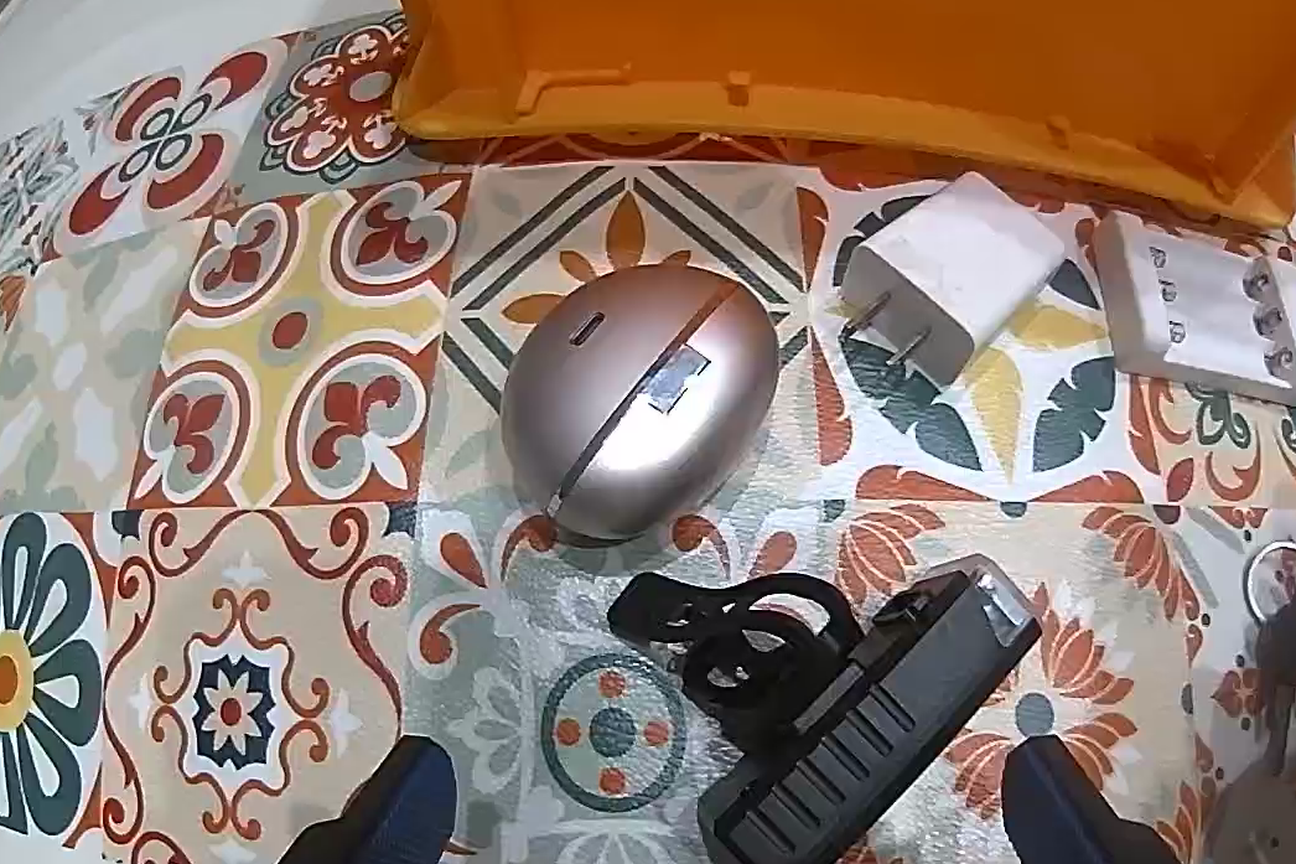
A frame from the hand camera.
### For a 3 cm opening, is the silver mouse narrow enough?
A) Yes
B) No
B) No

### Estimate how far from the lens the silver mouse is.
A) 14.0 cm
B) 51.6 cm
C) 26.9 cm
A) 14.0 cm

